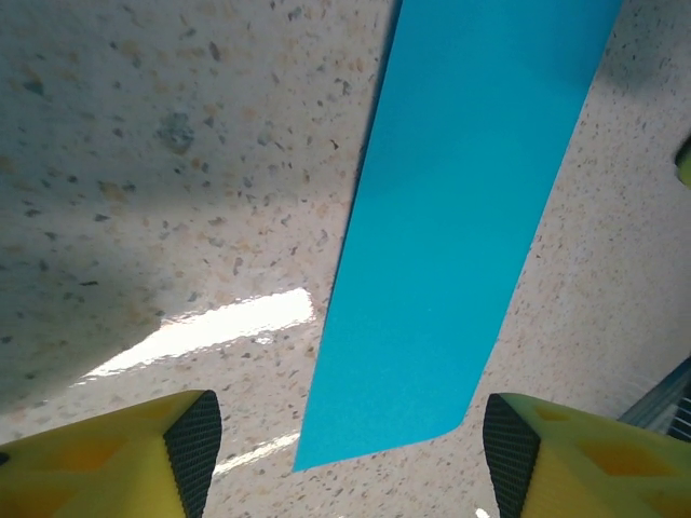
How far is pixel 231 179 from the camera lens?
104mm

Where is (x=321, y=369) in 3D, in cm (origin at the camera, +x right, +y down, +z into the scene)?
(-0.8, 3.9, 14.6)

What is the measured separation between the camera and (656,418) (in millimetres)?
561

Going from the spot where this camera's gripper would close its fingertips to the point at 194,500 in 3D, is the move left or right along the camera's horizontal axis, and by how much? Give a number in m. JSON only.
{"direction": "left", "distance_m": 0.031}

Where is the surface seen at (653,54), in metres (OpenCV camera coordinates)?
(0.158, -0.104, 0.213)

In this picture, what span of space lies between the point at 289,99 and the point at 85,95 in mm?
45

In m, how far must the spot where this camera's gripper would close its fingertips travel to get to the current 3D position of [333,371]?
0.057

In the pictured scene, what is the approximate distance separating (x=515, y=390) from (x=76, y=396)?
0.758 ft

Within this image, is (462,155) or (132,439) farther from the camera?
(462,155)

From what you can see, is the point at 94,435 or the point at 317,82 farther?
the point at 317,82

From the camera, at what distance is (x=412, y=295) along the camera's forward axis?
162 mm

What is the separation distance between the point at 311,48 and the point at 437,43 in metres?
0.045

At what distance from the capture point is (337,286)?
0.137 meters

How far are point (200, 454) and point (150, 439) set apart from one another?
18 millimetres

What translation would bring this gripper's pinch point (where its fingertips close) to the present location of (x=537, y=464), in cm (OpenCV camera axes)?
(3.1, 0.0, -2.4)

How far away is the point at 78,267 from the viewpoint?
0.090 metres

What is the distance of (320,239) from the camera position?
0.414 ft

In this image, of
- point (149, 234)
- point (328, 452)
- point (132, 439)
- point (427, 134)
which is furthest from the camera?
point (328, 452)

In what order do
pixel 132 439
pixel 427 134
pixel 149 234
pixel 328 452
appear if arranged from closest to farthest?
pixel 132 439 → pixel 149 234 → pixel 427 134 → pixel 328 452

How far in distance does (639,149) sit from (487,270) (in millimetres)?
139

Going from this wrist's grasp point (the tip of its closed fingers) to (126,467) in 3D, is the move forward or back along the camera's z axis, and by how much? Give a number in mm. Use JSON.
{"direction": "back", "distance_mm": 32}

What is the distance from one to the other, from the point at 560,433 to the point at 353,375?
0.309 ft

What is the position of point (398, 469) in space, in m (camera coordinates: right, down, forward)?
(0.026, 0.102, 0.201)

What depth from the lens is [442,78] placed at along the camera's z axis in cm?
13.4

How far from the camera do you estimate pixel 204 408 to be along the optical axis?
0.281 ft

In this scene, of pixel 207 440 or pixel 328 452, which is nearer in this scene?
pixel 207 440

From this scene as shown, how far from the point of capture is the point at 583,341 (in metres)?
0.294
